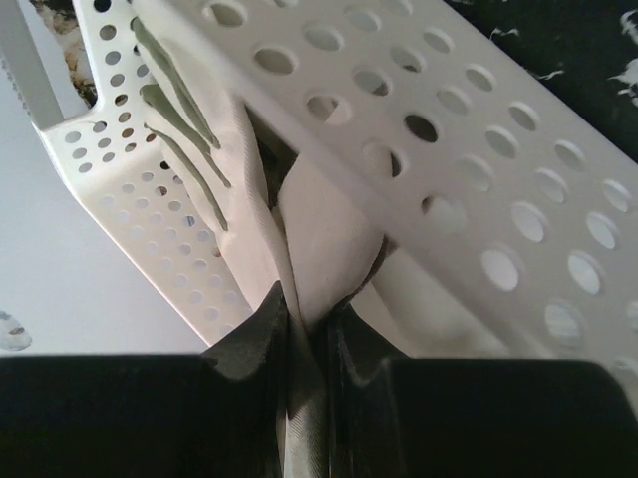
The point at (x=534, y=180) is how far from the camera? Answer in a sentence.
The camera is 9.7 cm from the point at (x=534, y=180).
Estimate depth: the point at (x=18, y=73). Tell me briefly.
Around 16.0 cm.
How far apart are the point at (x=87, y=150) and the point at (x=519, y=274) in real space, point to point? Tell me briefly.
~23.4 cm
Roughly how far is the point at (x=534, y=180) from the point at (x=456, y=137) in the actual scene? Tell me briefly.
Estimated: 2.3 cm.
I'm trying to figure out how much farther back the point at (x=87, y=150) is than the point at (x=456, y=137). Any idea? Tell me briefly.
Roughly 13.0 cm farther from the camera.
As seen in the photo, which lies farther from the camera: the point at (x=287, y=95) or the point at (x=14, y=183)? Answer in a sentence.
The farther one is the point at (x=14, y=183).
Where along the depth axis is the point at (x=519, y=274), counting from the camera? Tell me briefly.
Maybe 8.6 cm.
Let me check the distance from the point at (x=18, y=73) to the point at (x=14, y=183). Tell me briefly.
Straight line: 12.6 cm.
